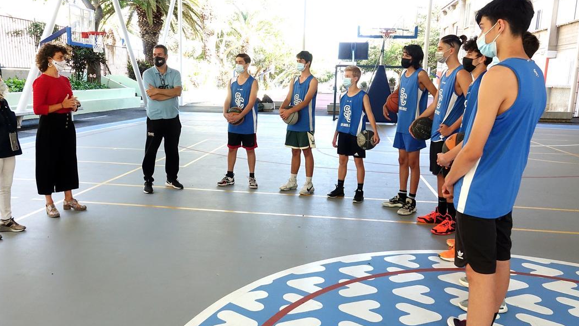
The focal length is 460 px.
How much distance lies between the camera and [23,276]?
3408mm

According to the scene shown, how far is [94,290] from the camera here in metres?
3.22

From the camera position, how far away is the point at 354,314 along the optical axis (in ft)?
9.82

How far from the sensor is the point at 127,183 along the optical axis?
6.47m

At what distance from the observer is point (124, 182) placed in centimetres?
650

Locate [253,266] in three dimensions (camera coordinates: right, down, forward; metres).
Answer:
(-0.29, 0.84, 3.74)

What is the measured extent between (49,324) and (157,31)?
2181cm

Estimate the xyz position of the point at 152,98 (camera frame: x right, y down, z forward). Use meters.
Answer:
(-1.76, -0.82, 5.90)

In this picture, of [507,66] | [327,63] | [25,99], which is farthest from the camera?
[327,63]

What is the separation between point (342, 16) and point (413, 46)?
1121 inches

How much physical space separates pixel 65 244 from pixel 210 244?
1.29 m

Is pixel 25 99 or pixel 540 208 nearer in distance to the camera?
pixel 540 208

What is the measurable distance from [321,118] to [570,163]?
31.8 feet

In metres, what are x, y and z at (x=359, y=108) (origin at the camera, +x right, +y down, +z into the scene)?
(0.86, -0.67, 5.73)

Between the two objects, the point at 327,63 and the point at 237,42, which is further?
the point at 327,63

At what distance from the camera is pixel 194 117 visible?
54.7 ft

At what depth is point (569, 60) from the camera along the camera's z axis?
20.7m

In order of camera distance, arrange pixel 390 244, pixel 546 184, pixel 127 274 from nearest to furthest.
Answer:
pixel 127 274 → pixel 390 244 → pixel 546 184

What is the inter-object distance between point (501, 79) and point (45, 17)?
29729mm

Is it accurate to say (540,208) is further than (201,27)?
No

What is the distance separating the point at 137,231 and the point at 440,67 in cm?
3337

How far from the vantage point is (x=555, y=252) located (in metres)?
4.27

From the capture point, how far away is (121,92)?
21.4m
